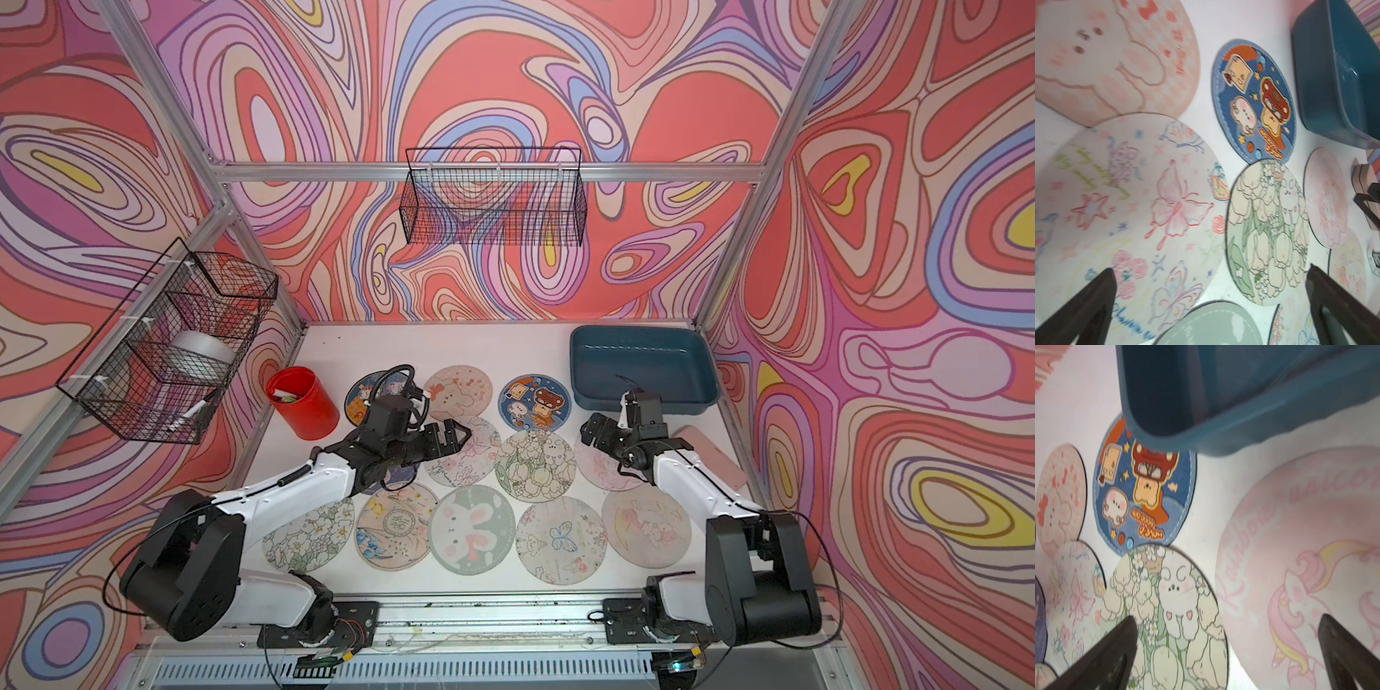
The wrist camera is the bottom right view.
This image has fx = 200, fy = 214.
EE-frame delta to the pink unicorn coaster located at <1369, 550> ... right: 8.8cm / up: 1.2cm / forward: 4.0cm
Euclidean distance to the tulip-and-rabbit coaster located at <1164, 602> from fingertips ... 13.4cm
